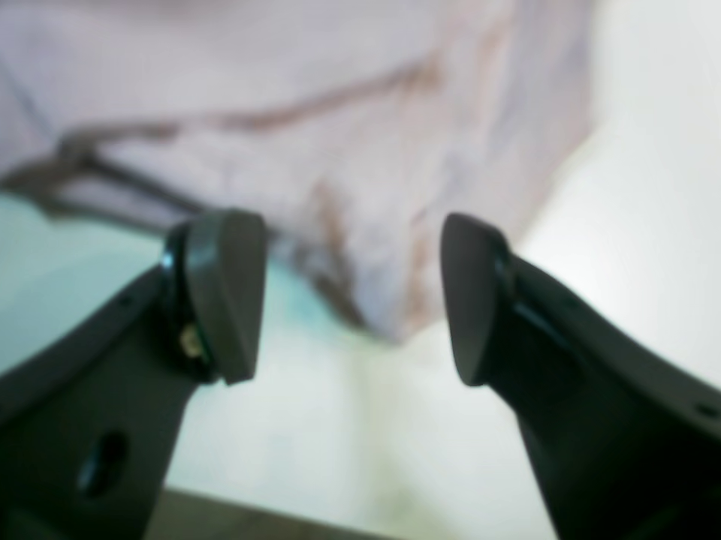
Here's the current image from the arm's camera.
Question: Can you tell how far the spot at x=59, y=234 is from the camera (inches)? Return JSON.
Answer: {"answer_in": 6.4}

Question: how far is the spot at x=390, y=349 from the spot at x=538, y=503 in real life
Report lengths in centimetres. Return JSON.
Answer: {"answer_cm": 9.5}

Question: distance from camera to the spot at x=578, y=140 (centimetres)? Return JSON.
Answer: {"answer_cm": 15.1}

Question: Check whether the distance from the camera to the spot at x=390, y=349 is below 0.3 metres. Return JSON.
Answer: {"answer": true}

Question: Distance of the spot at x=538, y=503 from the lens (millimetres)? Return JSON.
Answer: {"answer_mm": 177}

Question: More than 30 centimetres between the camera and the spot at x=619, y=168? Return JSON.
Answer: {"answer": false}

